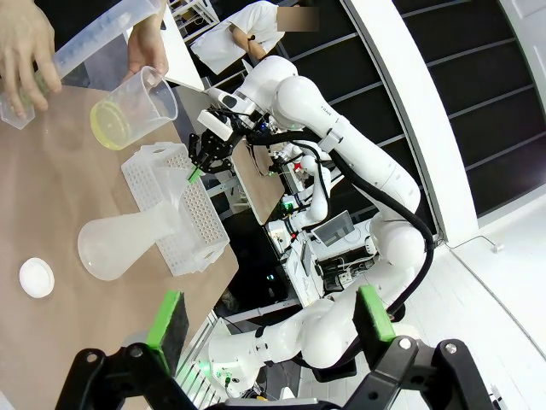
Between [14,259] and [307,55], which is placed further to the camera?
[307,55]

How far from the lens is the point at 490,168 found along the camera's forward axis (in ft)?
13.129

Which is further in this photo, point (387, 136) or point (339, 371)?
point (387, 136)

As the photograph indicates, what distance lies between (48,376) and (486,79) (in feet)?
17.668

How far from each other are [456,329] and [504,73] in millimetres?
3909

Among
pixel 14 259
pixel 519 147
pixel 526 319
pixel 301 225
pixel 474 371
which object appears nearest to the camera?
pixel 474 371

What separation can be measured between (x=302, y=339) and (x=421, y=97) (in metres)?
4.195

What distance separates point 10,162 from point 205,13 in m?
3.729

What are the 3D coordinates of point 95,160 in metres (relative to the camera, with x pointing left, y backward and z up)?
(0.339, -0.524, 0.098)

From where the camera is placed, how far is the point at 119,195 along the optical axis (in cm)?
56.6

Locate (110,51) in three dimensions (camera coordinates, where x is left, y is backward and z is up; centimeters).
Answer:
(137.0, -214.1, 135.7)

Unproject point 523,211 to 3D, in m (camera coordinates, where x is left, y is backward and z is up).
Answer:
(-4.236, -3.946, -0.009)

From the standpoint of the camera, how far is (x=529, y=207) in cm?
391.2

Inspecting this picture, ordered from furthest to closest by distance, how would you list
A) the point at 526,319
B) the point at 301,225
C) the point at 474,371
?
the point at 526,319, the point at 301,225, the point at 474,371

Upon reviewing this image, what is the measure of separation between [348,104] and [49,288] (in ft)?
14.608

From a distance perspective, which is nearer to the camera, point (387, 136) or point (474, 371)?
point (474, 371)

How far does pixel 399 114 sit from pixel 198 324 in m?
4.345

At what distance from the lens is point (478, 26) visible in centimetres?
336.6

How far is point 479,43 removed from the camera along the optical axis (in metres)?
3.460

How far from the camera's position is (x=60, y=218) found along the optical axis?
402 millimetres

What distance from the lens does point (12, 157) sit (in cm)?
33.3

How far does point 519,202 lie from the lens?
13.226 ft

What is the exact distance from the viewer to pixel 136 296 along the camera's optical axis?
50.5cm
